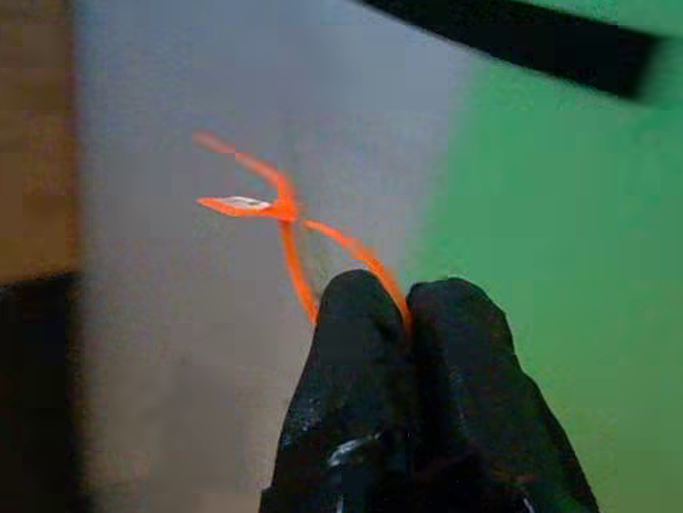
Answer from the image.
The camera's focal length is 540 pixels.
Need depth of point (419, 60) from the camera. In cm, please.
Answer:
20.1 centimetres
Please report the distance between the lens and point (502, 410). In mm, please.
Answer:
62 millimetres
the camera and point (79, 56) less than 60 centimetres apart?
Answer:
Yes
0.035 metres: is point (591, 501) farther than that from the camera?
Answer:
Yes
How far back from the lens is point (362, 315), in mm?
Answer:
75 millimetres
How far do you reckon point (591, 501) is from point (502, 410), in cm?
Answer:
1.4 centimetres
